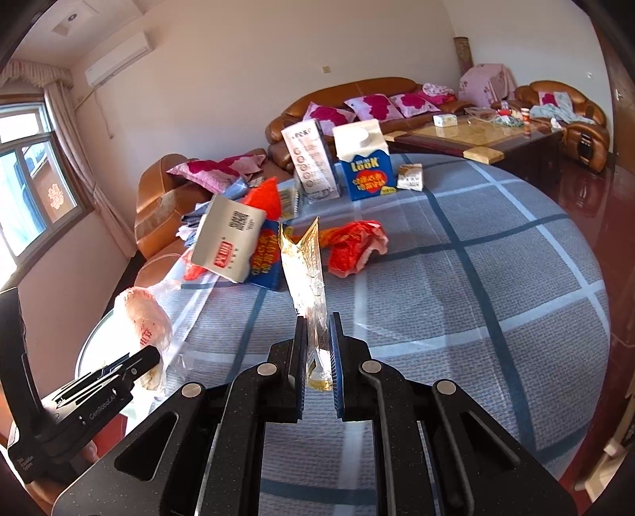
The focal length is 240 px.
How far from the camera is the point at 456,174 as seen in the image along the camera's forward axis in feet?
1.040

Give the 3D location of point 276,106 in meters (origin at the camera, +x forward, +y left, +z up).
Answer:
(2.291, 0.414, 1.692)

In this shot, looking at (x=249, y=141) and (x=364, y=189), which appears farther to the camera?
(x=249, y=141)

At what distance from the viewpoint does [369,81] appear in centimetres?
218.8

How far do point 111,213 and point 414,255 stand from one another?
9.364 ft

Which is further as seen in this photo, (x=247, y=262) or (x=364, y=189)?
(x=364, y=189)

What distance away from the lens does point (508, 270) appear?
0.165 metres

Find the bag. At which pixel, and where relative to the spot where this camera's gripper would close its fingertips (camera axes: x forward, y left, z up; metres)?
[142, 318], offset (0.051, 0.158, -0.016)

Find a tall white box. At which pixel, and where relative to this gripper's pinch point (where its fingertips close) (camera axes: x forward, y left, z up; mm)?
(311, 158), offset (222, 5, 191)

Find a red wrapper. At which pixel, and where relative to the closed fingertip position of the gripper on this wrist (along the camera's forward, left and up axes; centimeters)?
(355, 244), offset (10.6, -3.9, 5.2)

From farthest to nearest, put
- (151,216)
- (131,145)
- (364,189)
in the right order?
(131,145), (151,216), (364,189)

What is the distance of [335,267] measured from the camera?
0.237 meters

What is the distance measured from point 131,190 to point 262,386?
117.98 inches

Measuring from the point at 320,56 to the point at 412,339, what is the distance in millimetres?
3091

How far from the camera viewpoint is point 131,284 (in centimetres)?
197.6

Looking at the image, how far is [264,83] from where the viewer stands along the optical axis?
2.116 m

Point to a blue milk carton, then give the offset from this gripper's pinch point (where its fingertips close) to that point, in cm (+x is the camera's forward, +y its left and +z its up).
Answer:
(363, 161), offset (19.2, -6.8, 17.6)

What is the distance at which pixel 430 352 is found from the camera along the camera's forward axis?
0.147 metres

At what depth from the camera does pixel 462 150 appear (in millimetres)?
844

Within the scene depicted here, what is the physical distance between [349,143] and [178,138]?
259.7 cm

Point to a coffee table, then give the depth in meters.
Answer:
(476,135), 0.961 meters

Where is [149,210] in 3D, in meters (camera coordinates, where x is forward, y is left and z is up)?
(1.181, 0.961, 0.294)
